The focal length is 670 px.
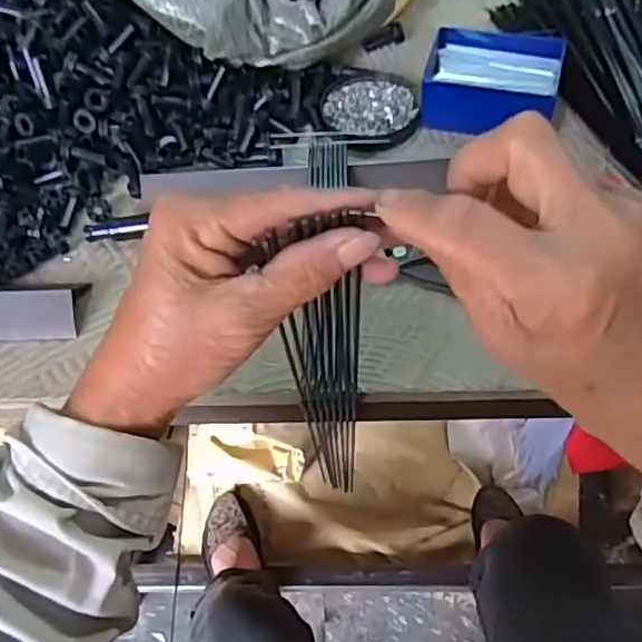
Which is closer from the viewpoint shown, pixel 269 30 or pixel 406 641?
pixel 269 30

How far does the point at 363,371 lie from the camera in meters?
0.45

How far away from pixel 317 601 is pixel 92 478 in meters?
0.97

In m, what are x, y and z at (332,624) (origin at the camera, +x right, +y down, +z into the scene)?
(0.021, 0.523, 1.093)

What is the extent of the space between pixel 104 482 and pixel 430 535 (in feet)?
3.05

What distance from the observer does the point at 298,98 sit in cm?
60.8

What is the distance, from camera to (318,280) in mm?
248

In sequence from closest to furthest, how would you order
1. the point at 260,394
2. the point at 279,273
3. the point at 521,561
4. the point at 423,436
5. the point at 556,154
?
1. the point at 556,154
2. the point at 279,273
3. the point at 260,394
4. the point at 521,561
5. the point at 423,436

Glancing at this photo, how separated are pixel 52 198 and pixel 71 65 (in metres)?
0.12

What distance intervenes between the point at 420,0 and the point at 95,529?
0.65m

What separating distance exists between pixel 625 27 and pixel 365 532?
0.81 metres

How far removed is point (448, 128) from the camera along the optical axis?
587 mm

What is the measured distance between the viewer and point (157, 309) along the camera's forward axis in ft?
0.80

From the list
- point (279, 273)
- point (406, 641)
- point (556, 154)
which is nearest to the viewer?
point (556, 154)

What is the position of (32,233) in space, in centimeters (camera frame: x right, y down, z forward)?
(-22.2, -6.4, 54.3)

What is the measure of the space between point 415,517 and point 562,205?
0.99 meters

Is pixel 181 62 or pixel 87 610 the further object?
pixel 181 62

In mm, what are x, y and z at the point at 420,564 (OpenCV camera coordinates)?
(164, 403, 1051)

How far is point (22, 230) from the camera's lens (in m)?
0.54

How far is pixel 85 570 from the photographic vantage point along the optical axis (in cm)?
24.9

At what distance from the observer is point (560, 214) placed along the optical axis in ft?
0.68

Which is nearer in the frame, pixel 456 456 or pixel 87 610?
pixel 87 610

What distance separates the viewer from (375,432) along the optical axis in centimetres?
118.5
